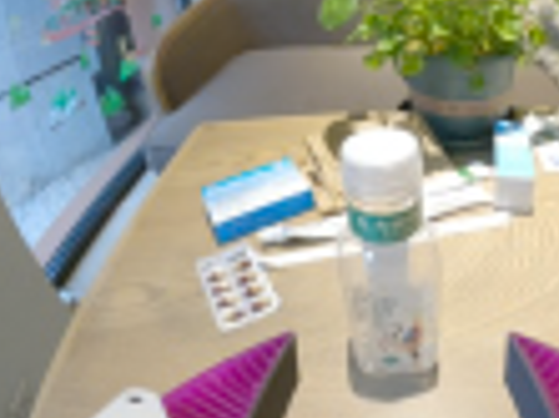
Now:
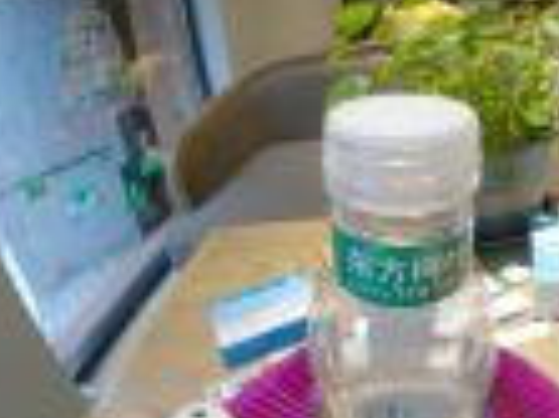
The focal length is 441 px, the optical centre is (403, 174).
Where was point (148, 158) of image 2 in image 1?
[127, 63]
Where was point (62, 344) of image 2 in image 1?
[41, 249]
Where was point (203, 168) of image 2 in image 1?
[181, 72]
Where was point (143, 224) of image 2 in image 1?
[114, 131]
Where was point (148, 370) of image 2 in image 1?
[141, 252]
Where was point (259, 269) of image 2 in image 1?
[244, 159]
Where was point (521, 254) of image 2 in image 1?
[484, 154]
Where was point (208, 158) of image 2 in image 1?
[186, 62]
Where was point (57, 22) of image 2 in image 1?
out of view
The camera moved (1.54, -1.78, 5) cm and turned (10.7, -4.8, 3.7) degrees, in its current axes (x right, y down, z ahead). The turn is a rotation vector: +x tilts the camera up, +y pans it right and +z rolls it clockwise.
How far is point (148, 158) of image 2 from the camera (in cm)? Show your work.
Match in image 1: (127, 63)
Lens distortion: too large to triangulate
Depth ~ 125.7 cm
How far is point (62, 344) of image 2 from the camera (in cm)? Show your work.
Match in image 1: (41, 249)
Lens distortion: too large to triangulate
Depth ~ 75.9 cm
